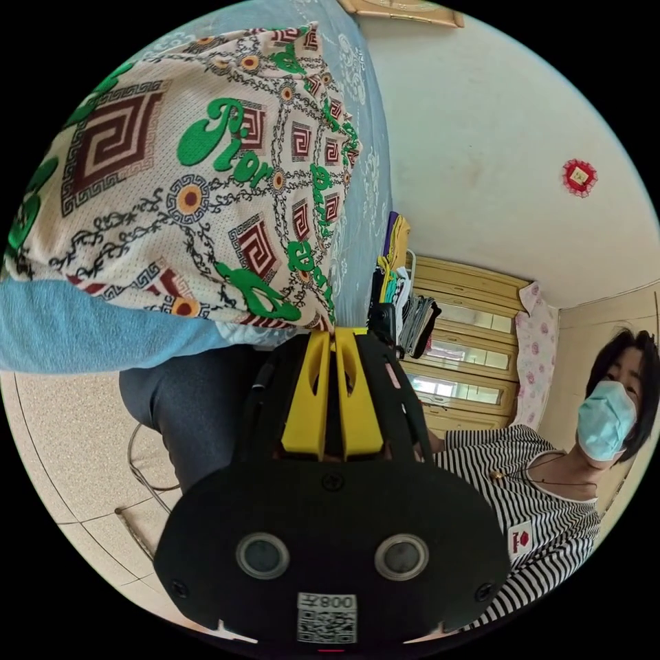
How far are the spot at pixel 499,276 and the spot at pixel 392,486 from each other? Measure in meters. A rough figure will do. Around 2.87m, point to point.
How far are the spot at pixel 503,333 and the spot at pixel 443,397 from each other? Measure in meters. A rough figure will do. Around 1.12m, point to point.
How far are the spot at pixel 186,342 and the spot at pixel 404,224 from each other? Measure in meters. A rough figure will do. Around 1.64m, point to point.
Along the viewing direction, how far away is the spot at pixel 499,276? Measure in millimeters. About 1827mm from the camera.
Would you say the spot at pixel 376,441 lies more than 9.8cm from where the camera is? no
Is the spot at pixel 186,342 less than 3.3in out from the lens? no
